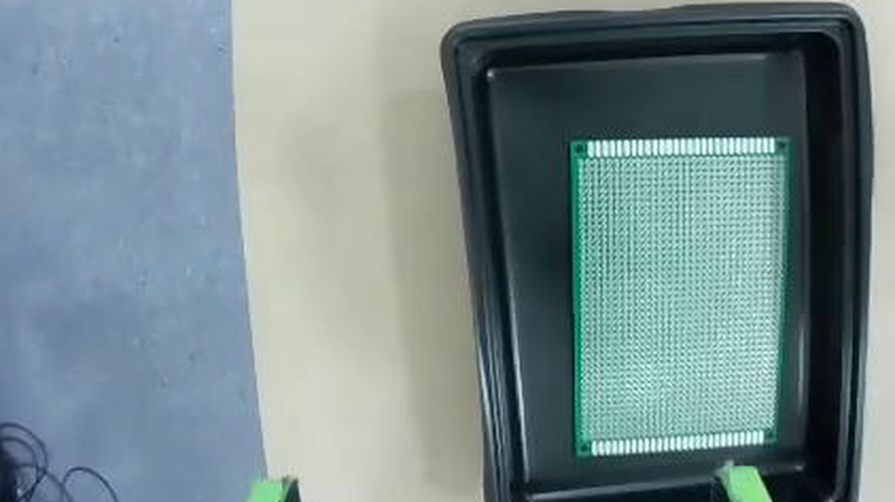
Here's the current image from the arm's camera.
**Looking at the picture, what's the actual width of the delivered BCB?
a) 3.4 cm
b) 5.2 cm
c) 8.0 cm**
c

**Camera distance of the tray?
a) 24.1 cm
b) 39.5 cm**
a

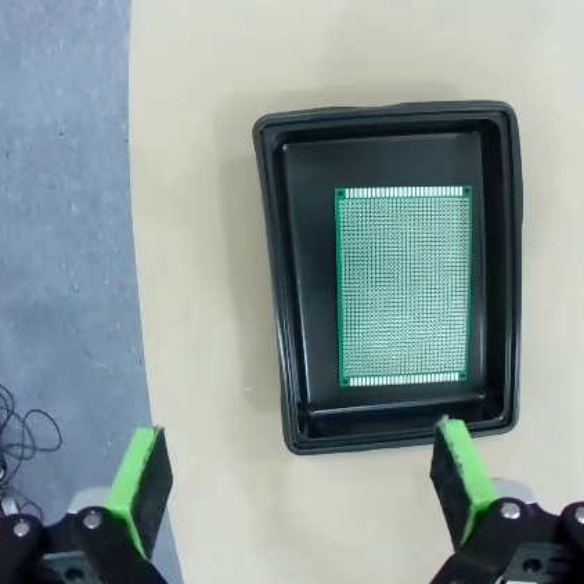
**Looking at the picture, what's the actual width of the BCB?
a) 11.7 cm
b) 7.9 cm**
b

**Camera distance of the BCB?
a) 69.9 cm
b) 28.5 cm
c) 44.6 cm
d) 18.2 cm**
b

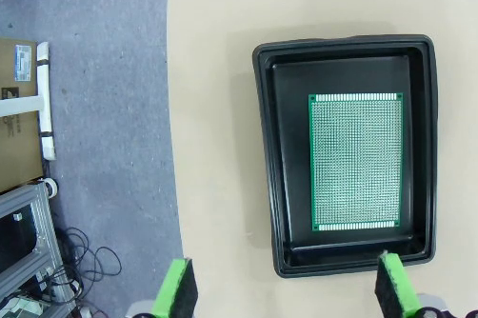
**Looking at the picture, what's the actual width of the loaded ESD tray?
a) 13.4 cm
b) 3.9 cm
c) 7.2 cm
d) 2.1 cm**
a

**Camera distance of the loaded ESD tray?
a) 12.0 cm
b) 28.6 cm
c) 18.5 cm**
b

